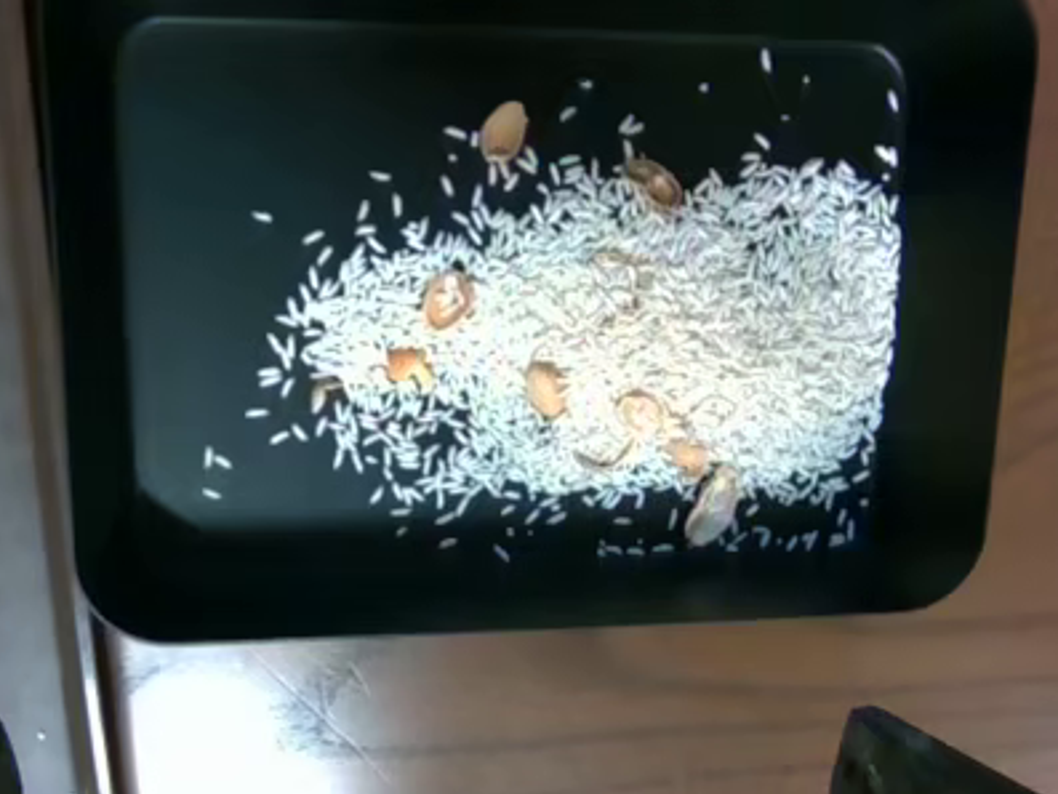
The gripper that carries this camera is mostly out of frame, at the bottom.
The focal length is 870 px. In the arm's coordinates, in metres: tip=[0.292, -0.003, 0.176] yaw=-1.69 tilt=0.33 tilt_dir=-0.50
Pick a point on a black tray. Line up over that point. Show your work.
Black tray: pixel (235, 105)
Where the gripper would land: (335, 511)
Gap right in the image ≈ -0.029 m
Gap up in the image ≈ 0.123 m
Image right, in the arm's axes = (cos(yaw), sin(yaw)) = (cos(-1.69), sin(-1.69)) = (-0.119, -0.993)
Image up, in the arm's axes = (-sin(yaw), cos(yaw)) = (0.993, -0.119)
Move = gap right × image right + gap up × image up = -0.029 × (-0.119, -0.993) + 0.123 × (0.993, -0.119) = (0.126, 0.014) m
New position = tip + move = (0.292, -0.003) + (0.126, 0.014) = (0.418, 0.011) m
Length of the move = √(0.126² + 0.014²) = 0.127 m
Lined up already (within 0.02 m)? 0.127 ≥ 0.02, so no
